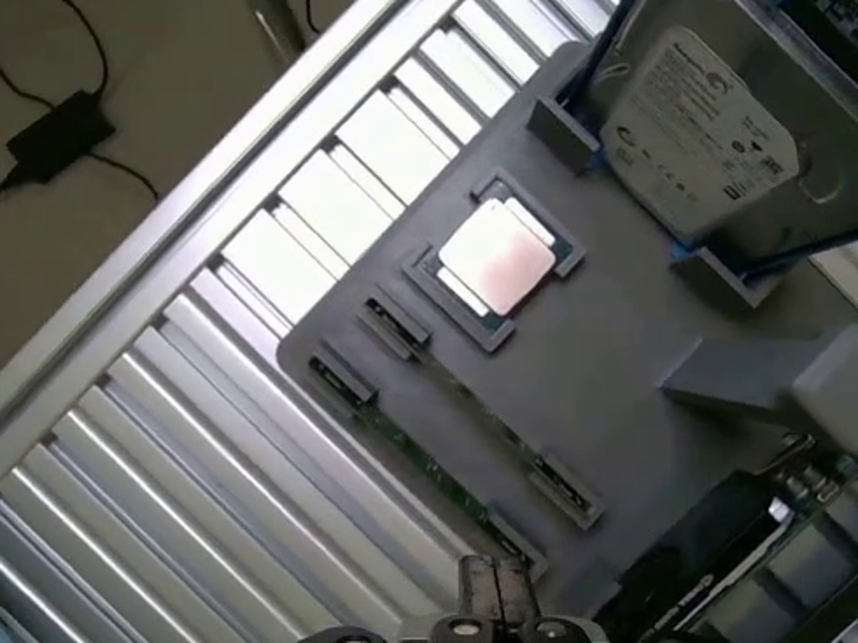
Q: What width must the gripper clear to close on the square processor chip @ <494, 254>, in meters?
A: 0.043 meters
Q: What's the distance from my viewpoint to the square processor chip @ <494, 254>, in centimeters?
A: 30.9 centimeters
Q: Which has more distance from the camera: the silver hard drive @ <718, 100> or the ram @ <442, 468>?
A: the ram
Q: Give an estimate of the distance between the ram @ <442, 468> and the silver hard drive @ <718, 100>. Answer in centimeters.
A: 19.1 centimeters
